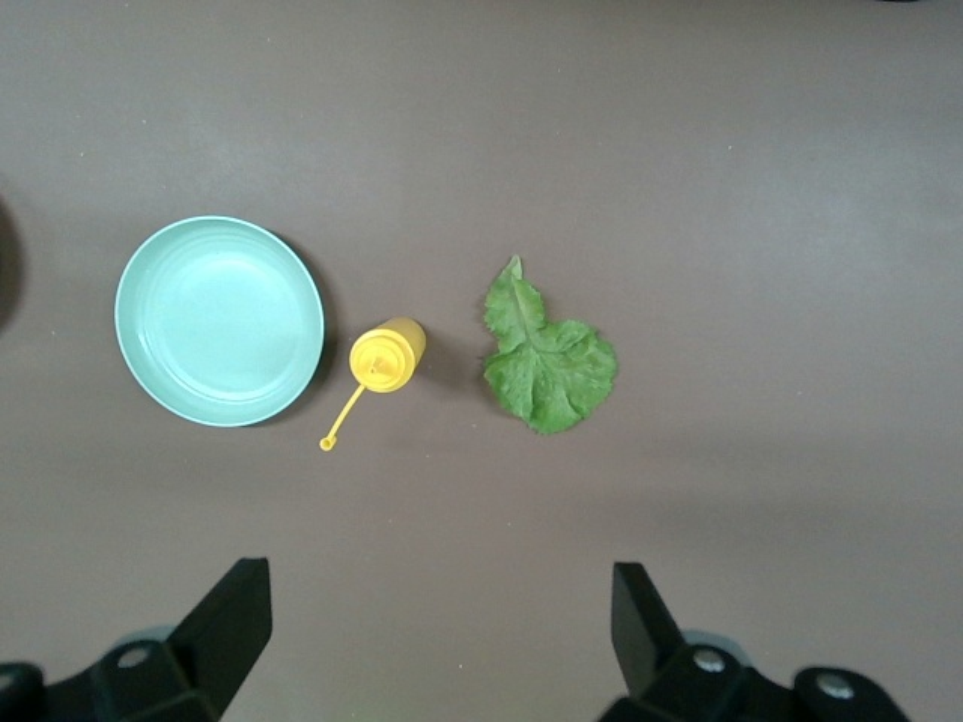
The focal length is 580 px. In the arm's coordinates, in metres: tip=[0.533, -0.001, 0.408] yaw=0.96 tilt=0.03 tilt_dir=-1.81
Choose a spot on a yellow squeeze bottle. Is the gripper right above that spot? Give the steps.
Yellow squeeze bottle: at (385, 354)
Where the gripper would land: (482, 371)
Offset right in the image ~ -0.065 m
Offset up in the image ~ 0.034 m
Image right, in the arm's axes = (cos(yaw), sin(yaw)) = (cos(0.96), sin(0.96)) = (0.574, 0.819)
Image up, in the arm's axes = (-sin(yaw), cos(yaw)) = (-0.819, 0.574)
Move = offset right * image right + offset up * image up = -0.065 * (0.574, 0.819) + 0.034 * (-0.819, 0.574) = (-0.065, -0.034) m
Target = tip + move = (0.533, -0.001) + (-0.065, -0.034) = (0.468, -0.035) m
Distance to move = sqrt((-0.065)**2 + (-0.034)**2) = 0.073 m
Lined up (within 0.02 m)? 0.073 >= 0.02, so no
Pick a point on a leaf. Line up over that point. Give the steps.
Leaf: at (549, 375)
Where the gripper would land: (482, 371)
Offset right in the image ~ 0.066 m
Offset up in the image ~ -0.003 m
Image right, in the arm's axes = (cos(yaw), sin(yaw)) = (cos(0.96), sin(0.96)) = (0.574, 0.819)
Image up, in the arm's axes = (-sin(yaw), cos(yaw)) = (-0.819, 0.574)
Move = offset right * image right + offset up * image up = 0.066 * (0.574, 0.819) + (-0.003) * (-0.819, 0.574) = (0.040, 0.052) m
Target = tip + move = (0.533, -0.001) + (0.040, 0.052) = (0.573, 0.051) m
Distance to move = sqrt(0.040**2 + 0.052**2) = 0.066 m
Lined up before moving (within 0.02 m)? 0.066 >= 0.02, so no
